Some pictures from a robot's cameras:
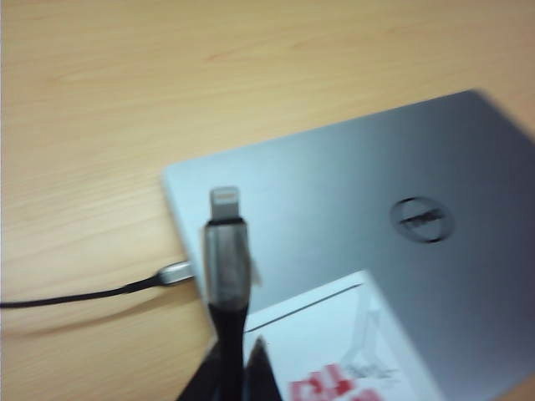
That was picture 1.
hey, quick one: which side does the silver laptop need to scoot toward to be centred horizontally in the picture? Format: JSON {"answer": "left"}
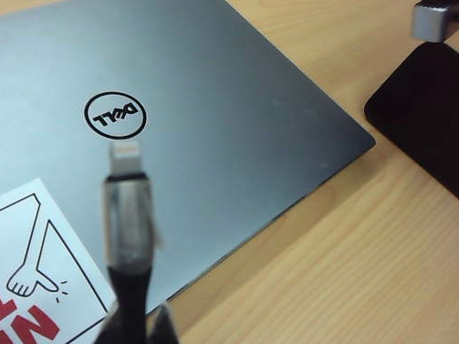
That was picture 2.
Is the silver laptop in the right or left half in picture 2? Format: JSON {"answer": "left"}
